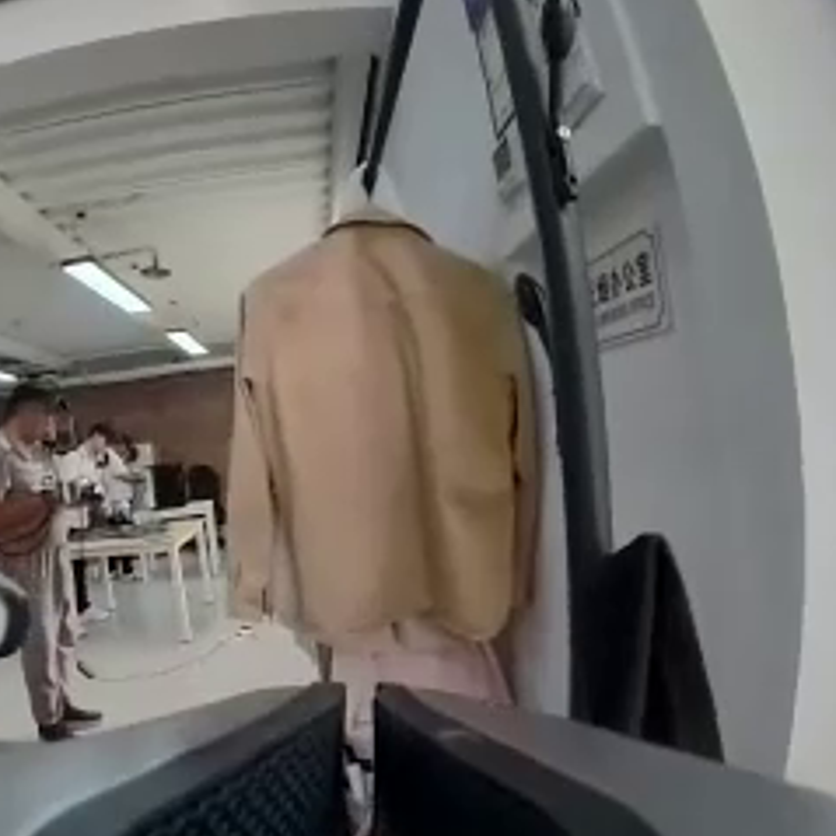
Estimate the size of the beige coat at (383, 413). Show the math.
Physical size ≈ 73.5 cm
Endpoints: (383, 215), (383, 627)
Apparent size = 627 − 215 = 412 px
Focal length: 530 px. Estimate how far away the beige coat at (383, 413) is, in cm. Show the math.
Depth = focal length × physical size ÷ apparent size = 530 × 73.5 ÷ 412 = 94.6 cm
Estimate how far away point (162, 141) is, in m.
2.49
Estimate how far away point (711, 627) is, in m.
0.44
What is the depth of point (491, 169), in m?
0.85
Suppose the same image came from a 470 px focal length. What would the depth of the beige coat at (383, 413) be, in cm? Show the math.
Depth = focal length × physical size ÷ apparent size = 470 × 73.5 ÷ 412 = 83.8 cm
